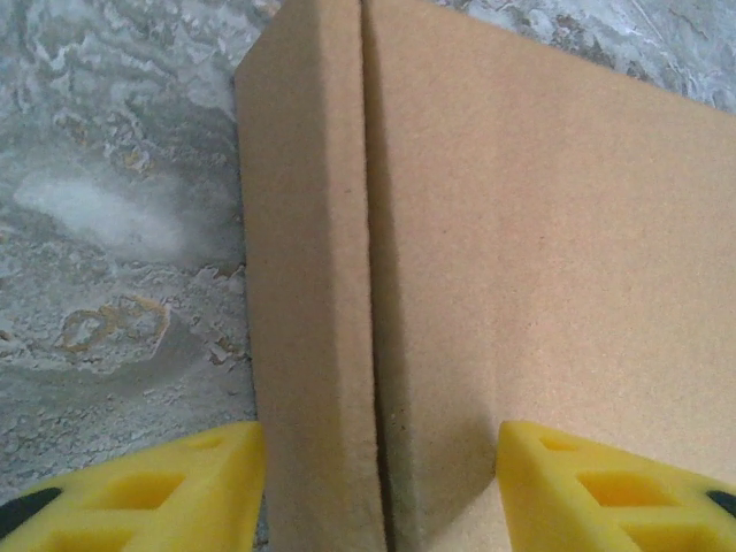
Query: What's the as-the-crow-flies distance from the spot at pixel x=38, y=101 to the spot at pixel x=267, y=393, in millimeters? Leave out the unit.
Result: 79
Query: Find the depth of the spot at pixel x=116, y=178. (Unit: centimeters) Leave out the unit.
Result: 10.1
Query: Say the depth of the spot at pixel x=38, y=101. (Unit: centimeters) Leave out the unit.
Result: 9.2
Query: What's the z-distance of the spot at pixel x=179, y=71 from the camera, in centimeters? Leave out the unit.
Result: 10.8
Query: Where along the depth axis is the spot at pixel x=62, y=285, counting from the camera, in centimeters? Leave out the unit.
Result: 9.6
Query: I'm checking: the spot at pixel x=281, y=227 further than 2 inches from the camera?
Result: yes
